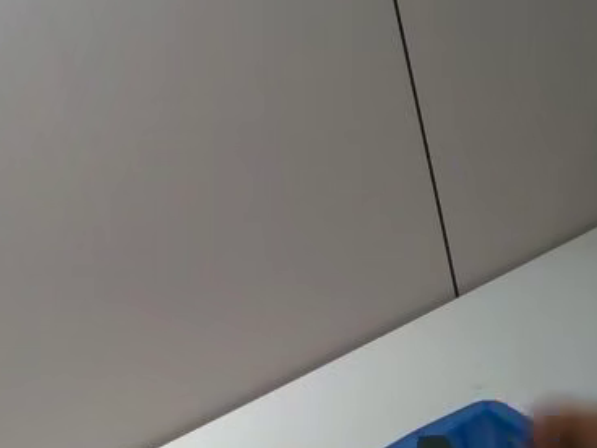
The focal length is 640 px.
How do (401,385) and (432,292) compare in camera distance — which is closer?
(401,385)

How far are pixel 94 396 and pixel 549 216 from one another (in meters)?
0.516

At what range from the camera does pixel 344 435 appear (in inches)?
20.12

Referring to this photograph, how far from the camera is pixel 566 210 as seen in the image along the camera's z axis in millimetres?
738

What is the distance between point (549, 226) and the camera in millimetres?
731

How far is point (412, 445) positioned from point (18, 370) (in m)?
0.319

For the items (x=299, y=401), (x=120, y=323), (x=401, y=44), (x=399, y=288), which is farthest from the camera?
(x=399, y=288)

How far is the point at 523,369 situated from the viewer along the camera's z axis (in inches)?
21.09

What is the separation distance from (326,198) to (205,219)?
0.396 feet

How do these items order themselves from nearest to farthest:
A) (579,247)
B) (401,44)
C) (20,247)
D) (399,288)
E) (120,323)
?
1. (20,247)
2. (120,323)
3. (401,44)
4. (399,288)
5. (579,247)

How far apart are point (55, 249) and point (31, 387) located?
11.7 centimetres

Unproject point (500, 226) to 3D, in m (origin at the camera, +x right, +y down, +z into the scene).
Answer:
(0.215, 0.003, 0.703)

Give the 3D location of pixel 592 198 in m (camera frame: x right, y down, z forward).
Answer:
(0.333, -0.028, 0.751)

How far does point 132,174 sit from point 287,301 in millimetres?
189

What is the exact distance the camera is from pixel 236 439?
0.541 meters

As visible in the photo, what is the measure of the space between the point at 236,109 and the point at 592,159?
1.396ft

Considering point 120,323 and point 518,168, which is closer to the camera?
point 120,323

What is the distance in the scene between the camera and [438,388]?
0.540m

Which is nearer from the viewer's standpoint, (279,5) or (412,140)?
(279,5)

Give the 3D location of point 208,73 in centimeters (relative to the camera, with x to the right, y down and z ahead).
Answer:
(-7.6, -12.5, 53.6)

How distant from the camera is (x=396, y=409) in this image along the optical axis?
20.75 inches

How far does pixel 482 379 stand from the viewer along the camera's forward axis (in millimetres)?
537

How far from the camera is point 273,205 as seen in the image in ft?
1.905
